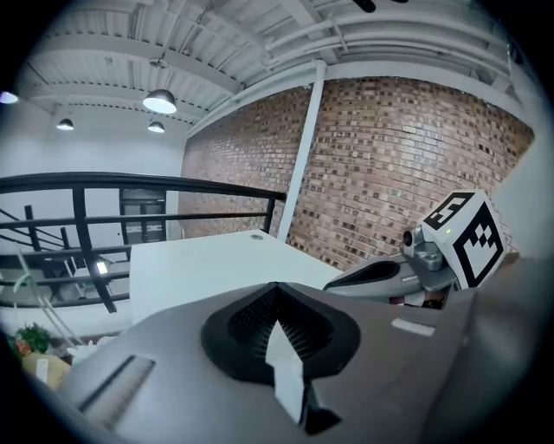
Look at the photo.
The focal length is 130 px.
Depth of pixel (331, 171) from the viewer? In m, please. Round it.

Estimated at 1.10 m.

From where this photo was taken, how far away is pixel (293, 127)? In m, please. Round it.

It's roughly 1.32 m from the lens.

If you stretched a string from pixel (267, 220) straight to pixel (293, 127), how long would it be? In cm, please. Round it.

I'd say 112 cm.

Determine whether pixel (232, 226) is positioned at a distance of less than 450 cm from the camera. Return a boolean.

true

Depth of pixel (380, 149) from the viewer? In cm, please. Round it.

It's about 82 cm away.

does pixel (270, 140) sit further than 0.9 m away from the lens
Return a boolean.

true

